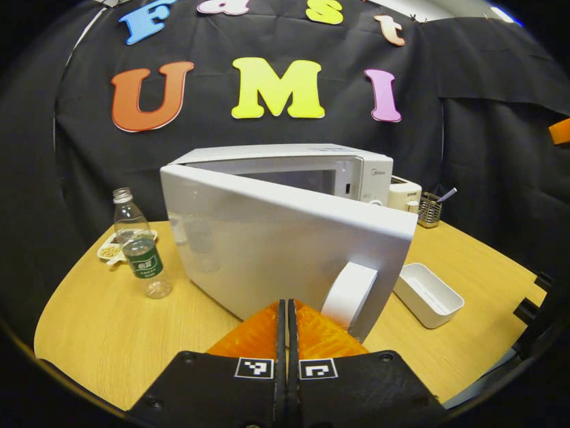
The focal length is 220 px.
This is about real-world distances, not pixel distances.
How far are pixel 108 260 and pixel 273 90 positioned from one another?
78.9 cm

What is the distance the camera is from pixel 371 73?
2.319ft

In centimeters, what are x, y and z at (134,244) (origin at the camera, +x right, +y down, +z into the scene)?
(-23.2, 5.4, 27.4)

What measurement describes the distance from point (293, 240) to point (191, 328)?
0.828ft

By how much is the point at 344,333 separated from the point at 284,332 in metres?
0.031

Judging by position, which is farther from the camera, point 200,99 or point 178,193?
point 200,99

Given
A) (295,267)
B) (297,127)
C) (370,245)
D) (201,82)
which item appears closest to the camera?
(370,245)

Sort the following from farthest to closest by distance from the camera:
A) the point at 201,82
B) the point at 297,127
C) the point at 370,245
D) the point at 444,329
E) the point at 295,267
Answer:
the point at 297,127
the point at 201,82
the point at 444,329
the point at 295,267
the point at 370,245

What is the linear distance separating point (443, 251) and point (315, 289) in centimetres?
48.9

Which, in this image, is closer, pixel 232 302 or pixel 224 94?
pixel 232 302

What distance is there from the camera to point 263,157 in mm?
324

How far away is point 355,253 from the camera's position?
0.421 ft

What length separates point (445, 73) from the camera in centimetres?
62.4

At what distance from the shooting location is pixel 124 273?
0.358 meters

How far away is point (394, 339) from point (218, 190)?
316 mm

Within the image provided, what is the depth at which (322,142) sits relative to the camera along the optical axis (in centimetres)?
78.7

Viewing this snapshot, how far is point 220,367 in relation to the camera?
2.43 inches

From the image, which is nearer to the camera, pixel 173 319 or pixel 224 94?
pixel 173 319

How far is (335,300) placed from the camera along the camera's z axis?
11.7cm

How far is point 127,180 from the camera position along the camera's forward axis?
590 millimetres

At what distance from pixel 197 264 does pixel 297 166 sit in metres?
0.235

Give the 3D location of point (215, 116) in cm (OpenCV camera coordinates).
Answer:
(-23.8, -37.3, 64.2)

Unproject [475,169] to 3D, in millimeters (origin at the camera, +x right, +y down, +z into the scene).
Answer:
(931, -242, 742)
